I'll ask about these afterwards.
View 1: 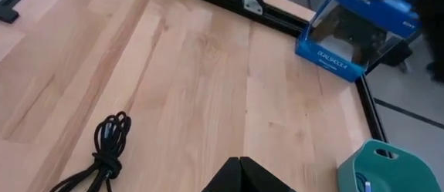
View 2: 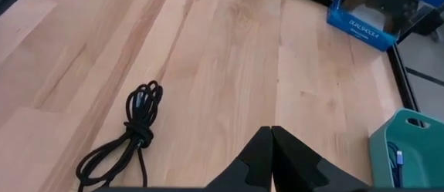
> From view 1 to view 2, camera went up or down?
Down.
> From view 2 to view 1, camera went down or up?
Up.
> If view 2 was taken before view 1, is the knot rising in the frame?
No.
